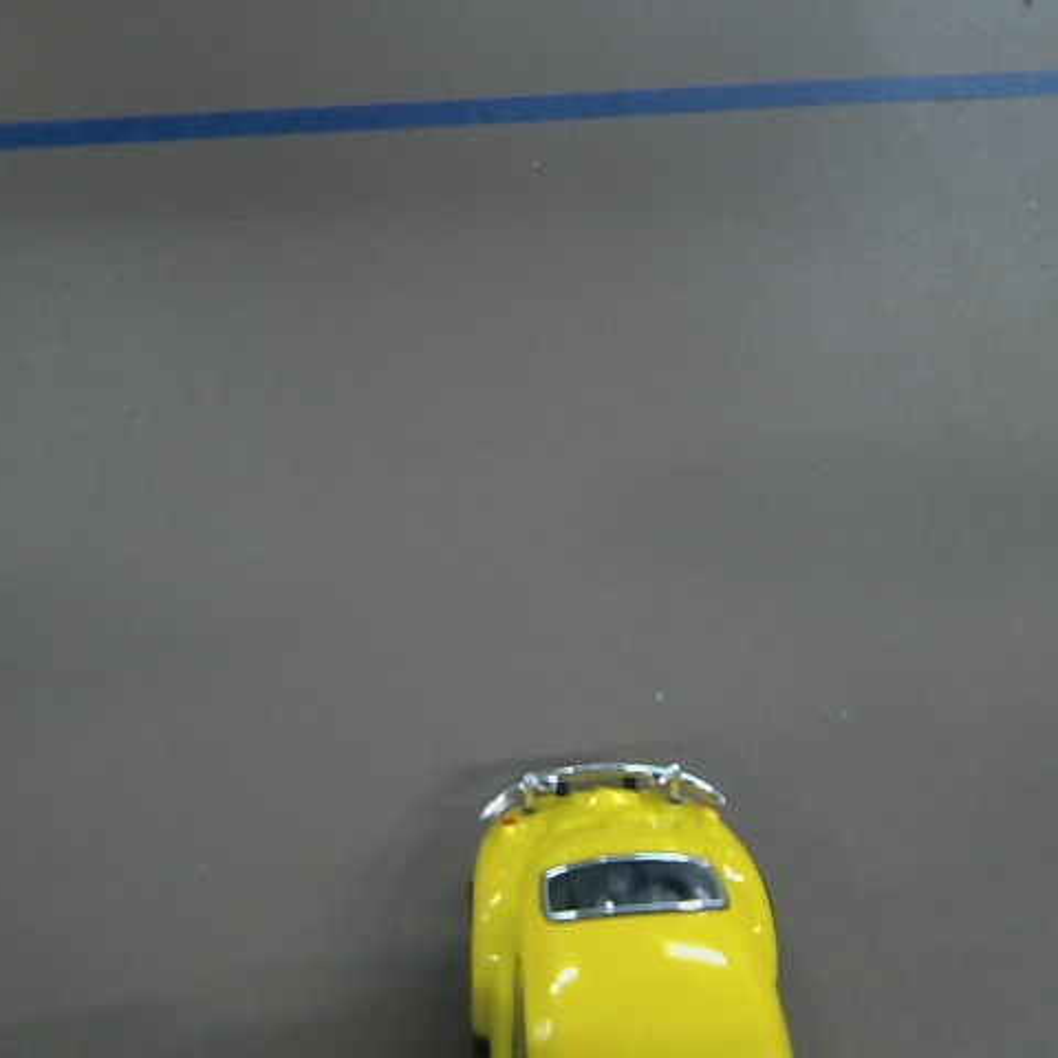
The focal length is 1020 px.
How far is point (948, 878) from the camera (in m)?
0.179
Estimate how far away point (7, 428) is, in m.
0.219
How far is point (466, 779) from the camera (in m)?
0.185
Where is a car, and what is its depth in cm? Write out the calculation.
Pixel: (622, 904)
Opposite edges: (472, 910), (770, 910)
Span in the image = 770 - 472 = 298 px
True span ≈ 4.4 cm
Depth = focal length * true span / span in the image = 1020 * 4.4 / 298 = 15.1 cm
